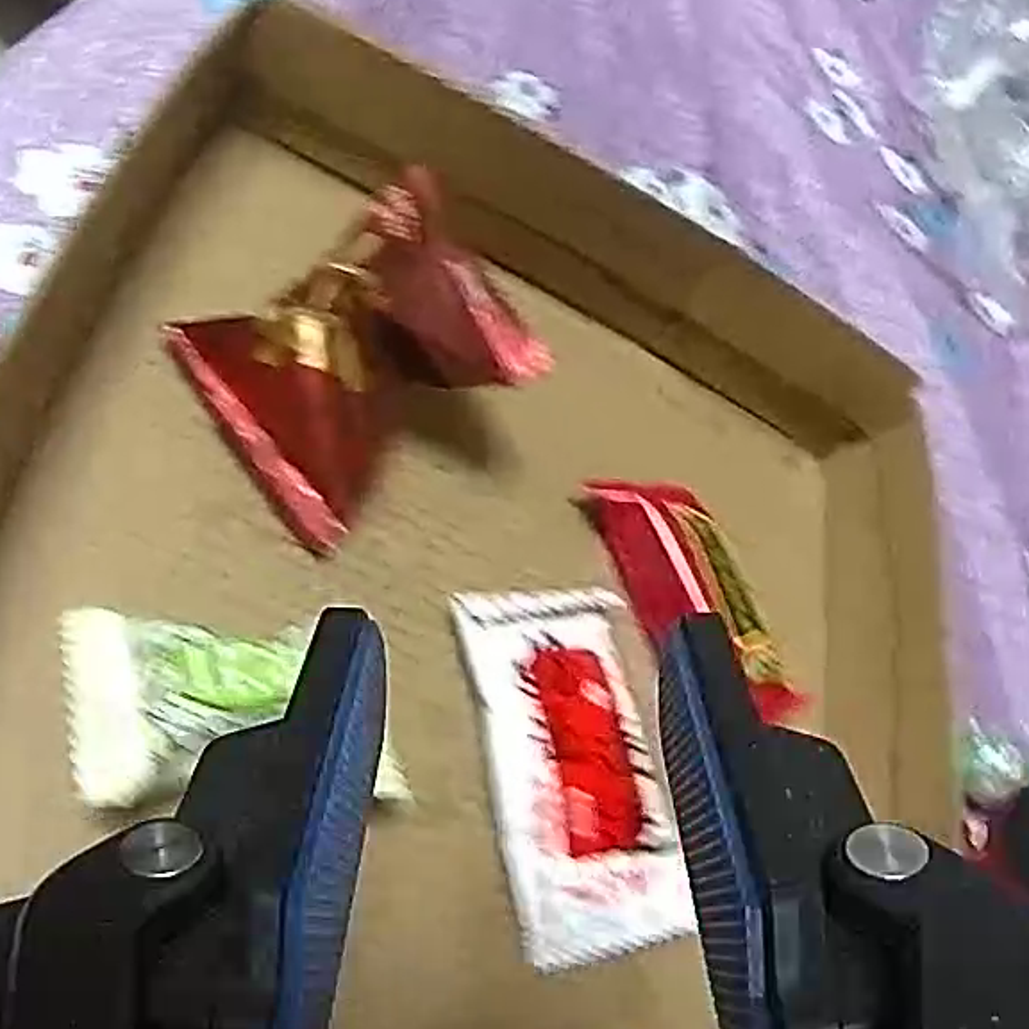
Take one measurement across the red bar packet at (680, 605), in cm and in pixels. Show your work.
Real span ≈ 2.5 cm
Endpoints: (638, 627), (740, 575)
Apparent span = √((740 − 638)² + (627 − 575)²) = 114 px
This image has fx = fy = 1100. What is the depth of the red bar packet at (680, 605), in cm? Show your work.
Depth = focal length × real span / apparent span = 1100 × 2.5 / 114 = 24.1 cm
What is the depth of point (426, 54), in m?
0.310
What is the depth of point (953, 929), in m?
0.067
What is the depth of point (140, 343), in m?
0.208
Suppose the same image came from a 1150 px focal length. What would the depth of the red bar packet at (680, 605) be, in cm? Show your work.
Depth = focal length × real span / apparent span = 1150 × 2.5 / 114 = 25.2 cm
